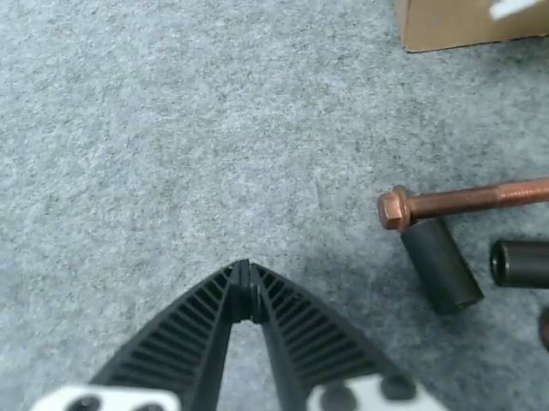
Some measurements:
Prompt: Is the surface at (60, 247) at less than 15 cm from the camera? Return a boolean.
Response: false

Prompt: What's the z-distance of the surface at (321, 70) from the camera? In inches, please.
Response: roughly 8.7 in

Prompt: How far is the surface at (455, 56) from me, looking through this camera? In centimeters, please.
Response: roughly 20.5 cm

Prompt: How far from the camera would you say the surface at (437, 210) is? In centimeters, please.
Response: roughly 16.1 cm

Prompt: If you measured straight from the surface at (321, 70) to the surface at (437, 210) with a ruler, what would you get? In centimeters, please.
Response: roughly 10.6 cm

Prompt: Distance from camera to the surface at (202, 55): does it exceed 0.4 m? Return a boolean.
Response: false

